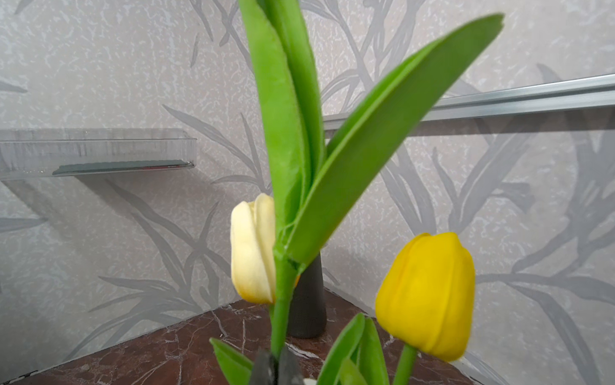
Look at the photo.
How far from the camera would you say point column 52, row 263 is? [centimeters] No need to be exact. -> 51 cm.
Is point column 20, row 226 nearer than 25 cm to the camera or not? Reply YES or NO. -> NO.
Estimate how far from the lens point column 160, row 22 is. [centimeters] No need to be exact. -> 58 cm.
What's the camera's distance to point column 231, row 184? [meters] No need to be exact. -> 0.72 m.
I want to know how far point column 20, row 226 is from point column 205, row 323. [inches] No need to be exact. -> 16 in.
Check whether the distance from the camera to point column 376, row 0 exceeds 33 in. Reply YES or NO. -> NO.
